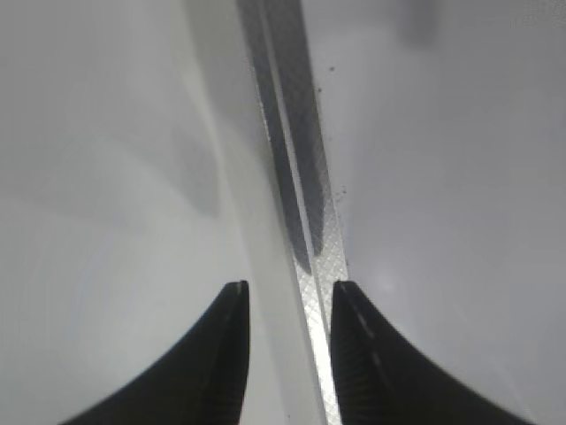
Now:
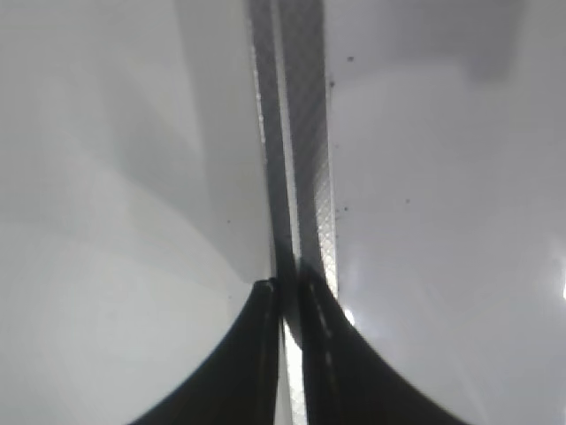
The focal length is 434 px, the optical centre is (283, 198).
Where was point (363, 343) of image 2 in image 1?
on the gripper
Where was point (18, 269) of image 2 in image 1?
[88, 265]
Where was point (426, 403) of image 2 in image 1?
on the gripper
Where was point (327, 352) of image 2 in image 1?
on the gripper
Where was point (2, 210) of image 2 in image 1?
[76, 215]
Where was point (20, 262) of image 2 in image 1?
[90, 259]
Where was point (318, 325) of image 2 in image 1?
on the gripper
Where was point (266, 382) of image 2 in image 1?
on the gripper
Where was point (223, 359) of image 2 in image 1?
on the gripper
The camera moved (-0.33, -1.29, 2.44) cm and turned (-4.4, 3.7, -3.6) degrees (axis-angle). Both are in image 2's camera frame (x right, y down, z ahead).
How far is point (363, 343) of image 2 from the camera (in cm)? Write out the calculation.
Same point in image 1: it moves with the camera, so can't triangulate
Depth ≈ 8.5 cm
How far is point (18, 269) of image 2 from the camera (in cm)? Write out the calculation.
Same point in image 1: (88, 265)
Lens distortion: small
Corrected for the turn = (88, 265) rotated by (4.4, -3.7, 3.6) degrees = (52, 219)
Shift in y = 219 - 269 = -50 px
Pixels from centre = 219 - 198 = 21 px
Depth = (focal length × move down - pixels from centre × move ahead) / shift = (434 × (-1.29) - 21 × 2.44) / (-50) = (-559.86 - 51.24) / (-50) = -611.1 / (-50) = 12.2 cm
